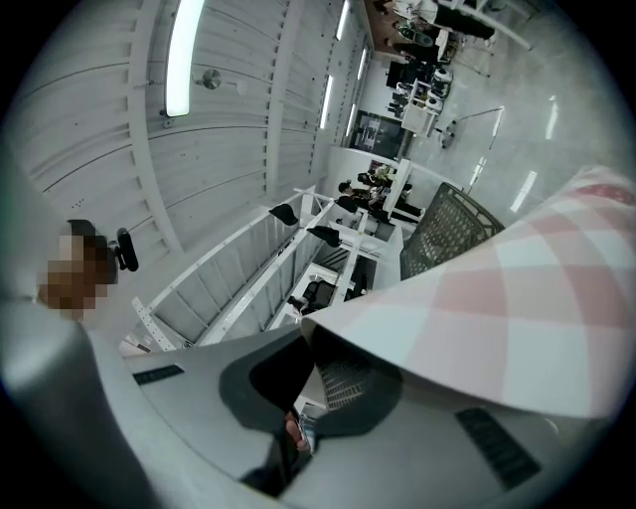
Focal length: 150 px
I'd like the distance from the camera to pixel (426, 226). (in cm)
82.0
I'd like the distance from the camera to pixel (216, 185). (in cm)
158.5
I'd like the distance from the camera to pixel (447, 203). (in cm)
64.7
I'd like the distance from the camera to pixel (227, 272). (in cm)
103.9
I'd like the distance from the camera to pixel (269, 179). (in cm)
240.1
I'd like the distance from the camera to pixel (274, 282). (in cm)
101.0
Camera-to-pixel (270, 189) range? (in cm)
250.2
Judging from the image, how far is pixel (270, 189) from pixel (227, 272)? (in cm)
195.6
